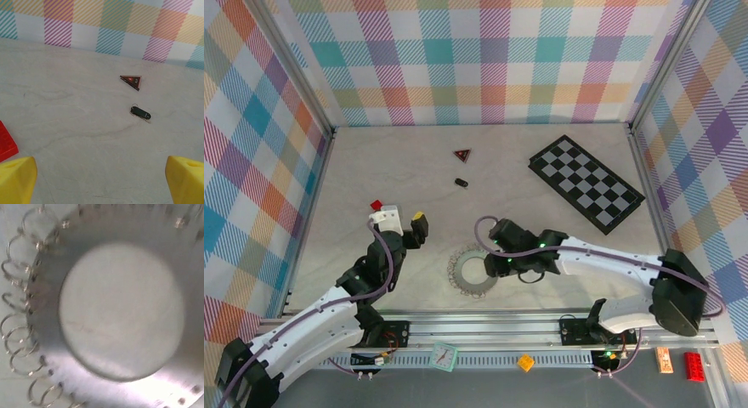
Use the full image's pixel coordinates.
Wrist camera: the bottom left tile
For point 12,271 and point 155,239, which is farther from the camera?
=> point 12,271
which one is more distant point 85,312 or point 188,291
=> point 85,312
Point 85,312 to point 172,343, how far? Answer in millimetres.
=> 60 mm
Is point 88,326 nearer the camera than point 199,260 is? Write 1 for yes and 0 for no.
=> 0
